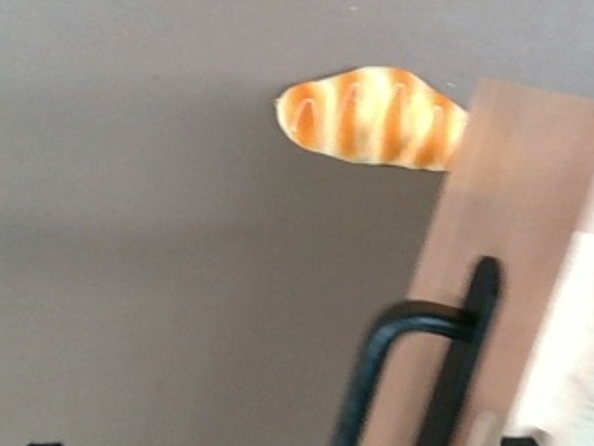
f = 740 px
Give the depth of the spot at x=116, y=101 relative to the camera. Answer in centimetres.
48.0
Given the handle at pixel x=353, y=424 and the spot at x=363, y=194, return the one closer to the camera.
handle at pixel x=353, y=424
Tell me whether the spot at x=507, y=374 is closer to the camera than the spot at x=560, y=0.
Yes
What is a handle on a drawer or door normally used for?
It is gripped by hand to pull or push something open or shut.
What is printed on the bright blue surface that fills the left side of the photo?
That surface is grey-brown and plain, not blue.
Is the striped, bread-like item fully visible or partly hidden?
Partly hidden at one end
